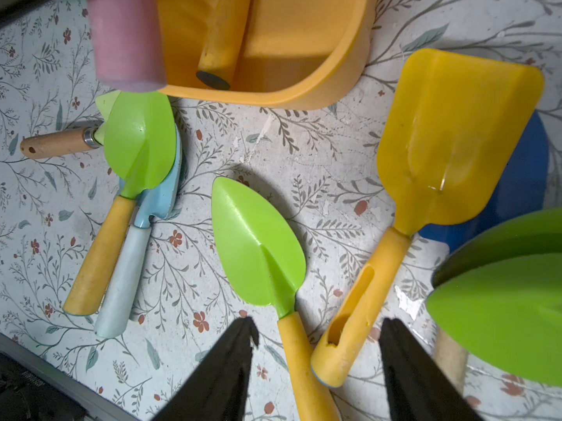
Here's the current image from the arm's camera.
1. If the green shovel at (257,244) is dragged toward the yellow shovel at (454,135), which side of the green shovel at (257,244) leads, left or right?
right
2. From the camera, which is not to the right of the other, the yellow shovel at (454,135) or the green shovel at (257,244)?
the green shovel
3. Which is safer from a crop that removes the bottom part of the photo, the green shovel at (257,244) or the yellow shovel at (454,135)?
the yellow shovel
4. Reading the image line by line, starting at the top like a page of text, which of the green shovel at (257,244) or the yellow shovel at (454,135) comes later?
the green shovel
